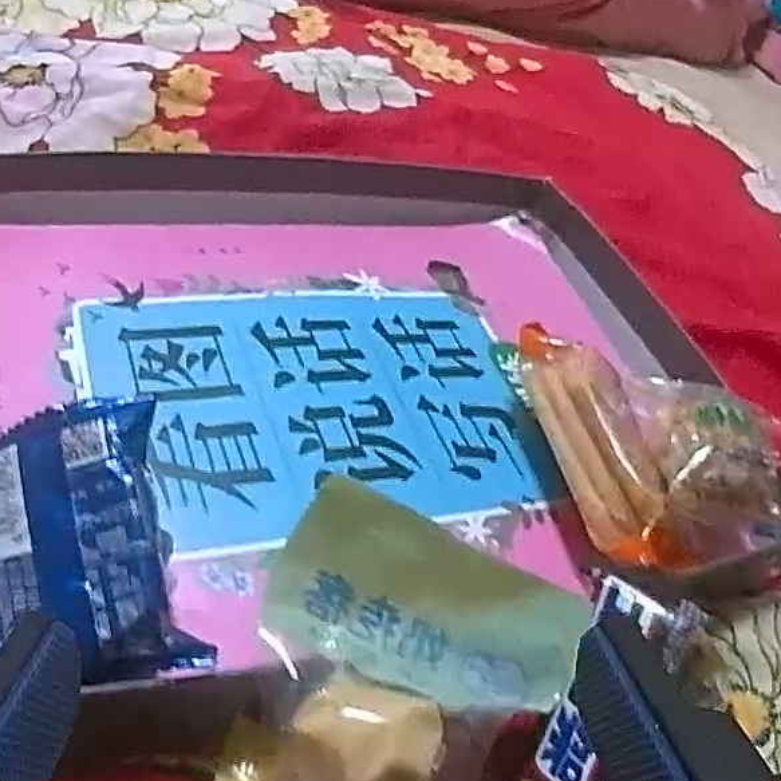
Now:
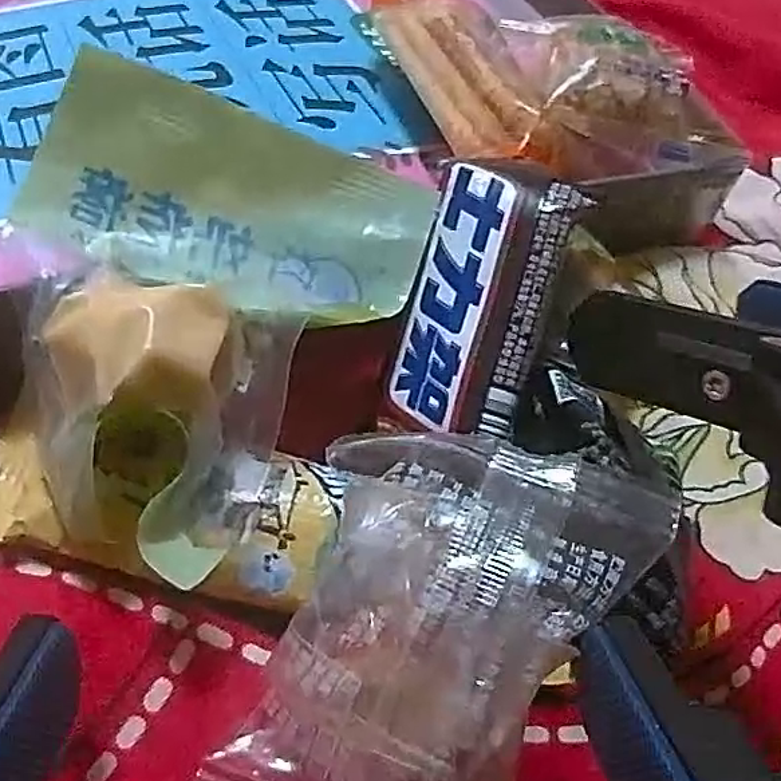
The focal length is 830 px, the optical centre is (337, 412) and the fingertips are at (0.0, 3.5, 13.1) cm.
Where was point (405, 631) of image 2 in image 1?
out of view
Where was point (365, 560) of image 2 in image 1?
out of view
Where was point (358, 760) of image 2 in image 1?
out of view
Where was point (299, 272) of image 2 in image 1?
[481, 668]
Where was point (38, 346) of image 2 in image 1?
[287, 735]
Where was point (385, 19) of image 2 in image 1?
[528, 371]
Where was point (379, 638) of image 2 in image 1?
out of view
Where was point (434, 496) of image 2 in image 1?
out of view
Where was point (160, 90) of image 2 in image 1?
[387, 513]
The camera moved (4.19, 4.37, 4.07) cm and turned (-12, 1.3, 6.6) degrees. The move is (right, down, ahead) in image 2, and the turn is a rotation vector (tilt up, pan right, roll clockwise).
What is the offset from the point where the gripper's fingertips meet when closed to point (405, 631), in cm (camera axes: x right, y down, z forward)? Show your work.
Same point in image 1: out of view, so can't triangulate
Depth by eye: about 11.5 cm
Right of the camera = (x - centre x) * depth / focal length = (405 - 337) * 11.5 / 830 = 0.9 cm
Down from the camera = (y - centre y) * depth / focal length = (631 - 412) * 11.5 / 830 = 3.0 cm
Offset = (right, down, depth) - fingertips = (0.9, 3.0, 11.5) - (0.0, 3.5, 13.1) = (0.9, -0.5, -1.6) cm
If I closed now, would that point be between the fingertips? yes
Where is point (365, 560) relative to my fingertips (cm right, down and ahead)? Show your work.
Same point in image 1: out of view, so can't triangulate
Depth by eye: about 12.0 cm
Right of the camera = (x - centre x) * depth / focal length = (365 - 337) * 12.0 / 830 = 0.4 cm
Down from the camera = (y - centre y) * depth / focal length = (560 - 412) * 12.0 / 830 = 2.1 cm
Offset = (right, down, depth) - fingertips = (0.4, 2.1, 12.0) - (0.0, 3.5, 13.1) = (0.4, -1.4, -1.1) cm
If I closed now, would that point be between the fingertips? maybe
